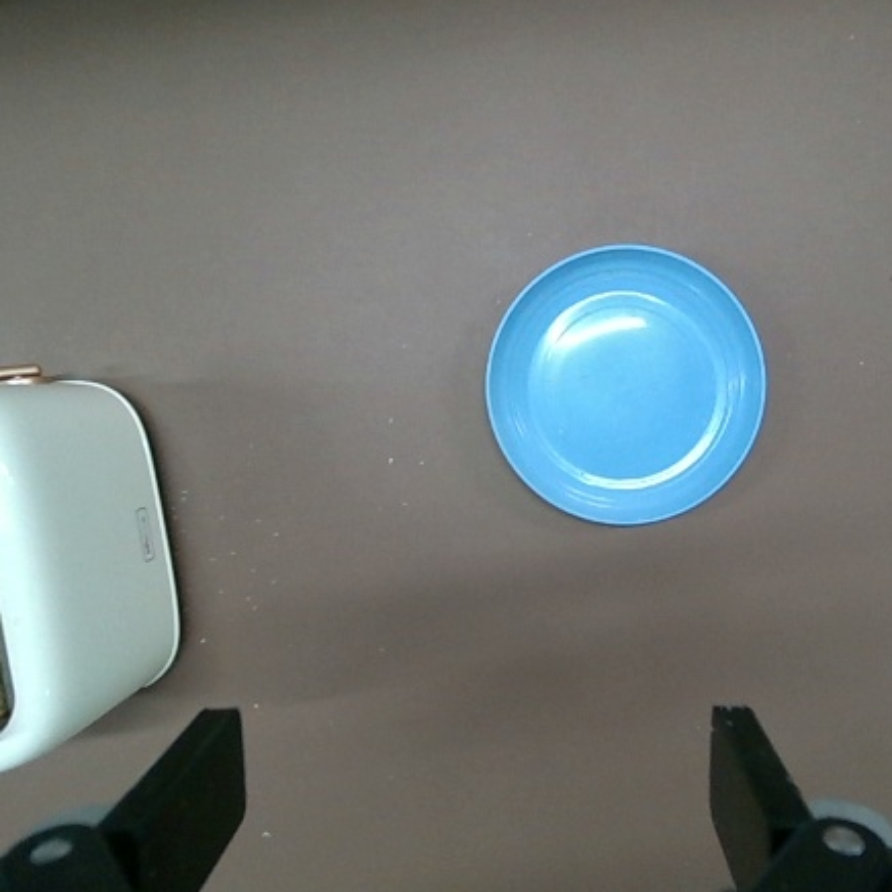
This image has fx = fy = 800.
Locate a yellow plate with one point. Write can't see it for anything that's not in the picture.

can't see it

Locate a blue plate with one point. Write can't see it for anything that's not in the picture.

x=627, y=385

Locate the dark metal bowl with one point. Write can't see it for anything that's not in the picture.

can't see it

